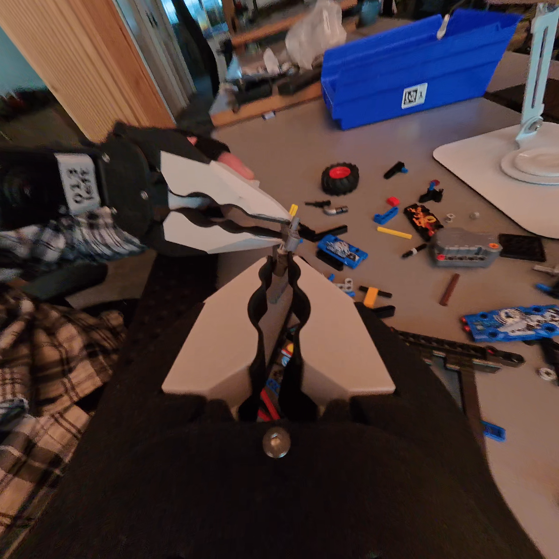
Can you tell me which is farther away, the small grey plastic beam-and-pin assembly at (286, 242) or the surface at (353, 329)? I think the small grey plastic beam-and-pin assembly at (286, 242).
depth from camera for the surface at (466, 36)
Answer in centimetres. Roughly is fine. Roughly 37 centimetres from the viewpoint.
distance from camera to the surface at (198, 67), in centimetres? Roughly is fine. Roughly 458 centimetres from the viewpoint.
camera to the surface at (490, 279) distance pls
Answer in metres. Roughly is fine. I'd estimate 0.22 metres.
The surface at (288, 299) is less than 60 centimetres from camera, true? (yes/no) yes
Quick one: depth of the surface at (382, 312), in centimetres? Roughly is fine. Around 21 centimetres.
